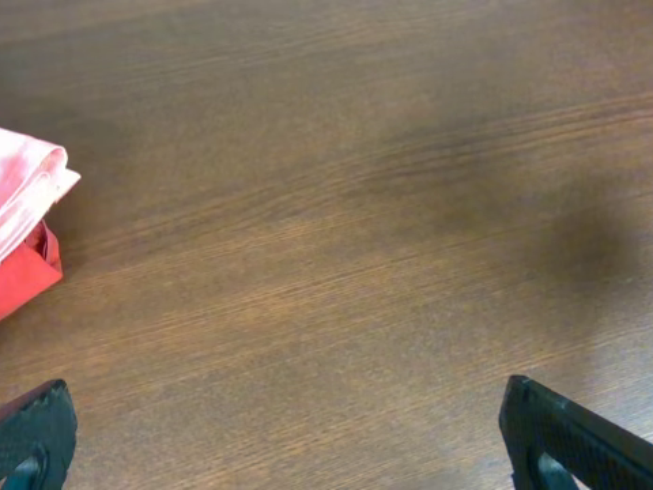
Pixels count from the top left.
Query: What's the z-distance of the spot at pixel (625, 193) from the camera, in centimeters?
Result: ~38.7 centimeters
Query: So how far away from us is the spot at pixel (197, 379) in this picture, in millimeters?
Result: ~299 millimeters
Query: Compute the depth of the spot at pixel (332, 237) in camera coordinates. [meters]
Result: ~0.351 meters
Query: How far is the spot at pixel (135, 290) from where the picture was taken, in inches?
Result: ~12.6 inches
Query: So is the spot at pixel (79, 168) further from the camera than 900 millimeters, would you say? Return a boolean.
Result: False
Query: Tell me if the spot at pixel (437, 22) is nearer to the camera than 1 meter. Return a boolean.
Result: True
